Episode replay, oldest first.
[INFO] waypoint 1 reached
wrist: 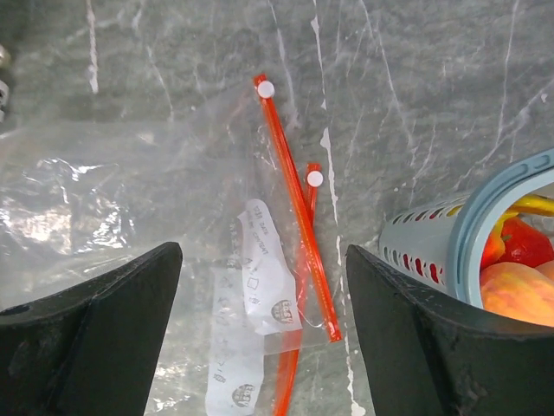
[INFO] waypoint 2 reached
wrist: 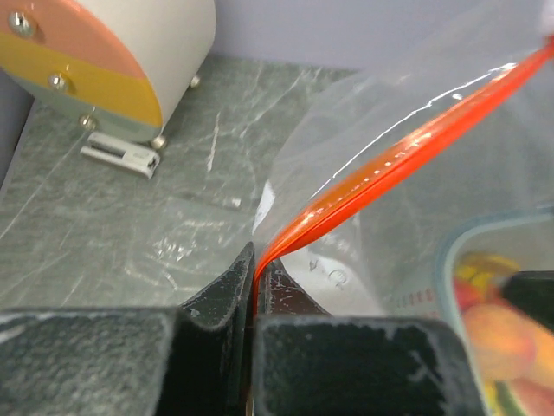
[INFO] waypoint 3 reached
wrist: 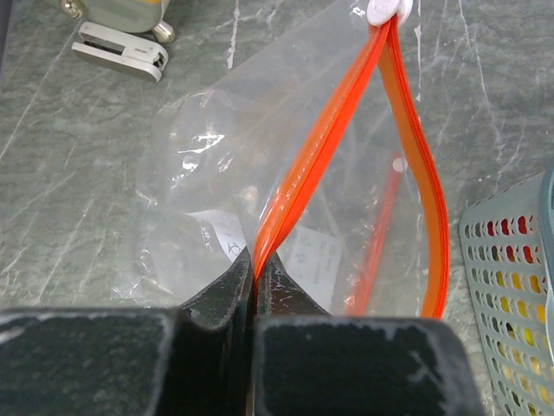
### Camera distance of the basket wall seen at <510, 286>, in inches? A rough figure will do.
11

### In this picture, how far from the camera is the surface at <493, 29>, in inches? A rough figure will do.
16

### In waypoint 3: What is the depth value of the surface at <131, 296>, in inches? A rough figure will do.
15

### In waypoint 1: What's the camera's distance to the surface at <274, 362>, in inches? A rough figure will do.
13

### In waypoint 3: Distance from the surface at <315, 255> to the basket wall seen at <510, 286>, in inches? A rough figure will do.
7

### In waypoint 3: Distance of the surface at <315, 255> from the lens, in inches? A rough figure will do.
15

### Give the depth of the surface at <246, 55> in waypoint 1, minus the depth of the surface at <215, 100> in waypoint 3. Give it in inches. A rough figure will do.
-2

